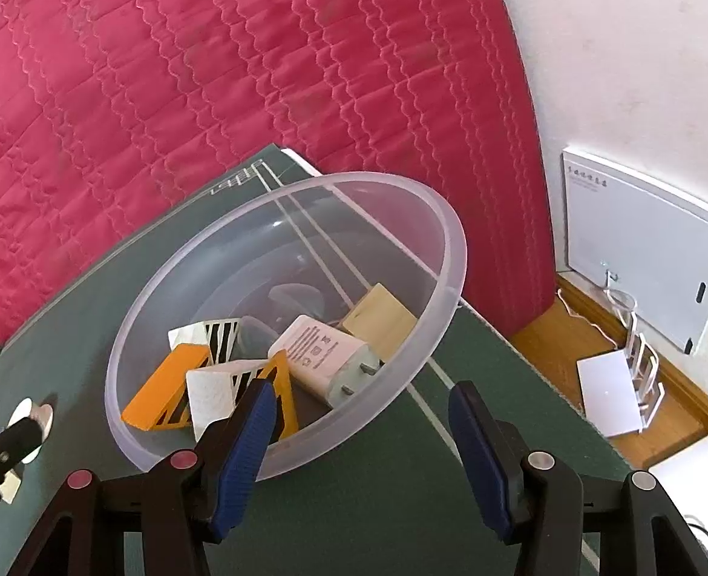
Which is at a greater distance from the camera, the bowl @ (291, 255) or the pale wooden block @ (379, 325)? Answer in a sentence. Measured from the camera, the farther of the bowl @ (291, 255) and the pale wooden block @ (379, 325) is the bowl.
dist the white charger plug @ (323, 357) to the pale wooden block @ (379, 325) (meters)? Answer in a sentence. The distance of the white charger plug @ (323, 357) from the pale wooden block @ (379, 325) is about 0.032 m.
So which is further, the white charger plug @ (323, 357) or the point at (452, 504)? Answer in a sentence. Of the white charger plug @ (323, 357) and the point at (452, 504), the one sitting further away is the white charger plug @ (323, 357).
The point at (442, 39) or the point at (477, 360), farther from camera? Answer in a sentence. Of the point at (442, 39) and the point at (477, 360), the one with the larger depth is the point at (442, 39).
